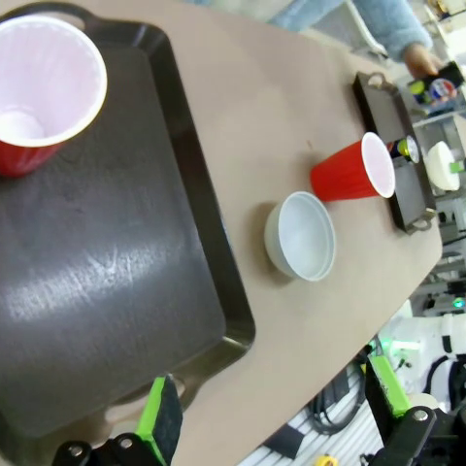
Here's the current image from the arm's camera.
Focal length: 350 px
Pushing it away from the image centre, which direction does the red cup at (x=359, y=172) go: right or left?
Right

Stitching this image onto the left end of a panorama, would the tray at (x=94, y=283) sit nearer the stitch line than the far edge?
No

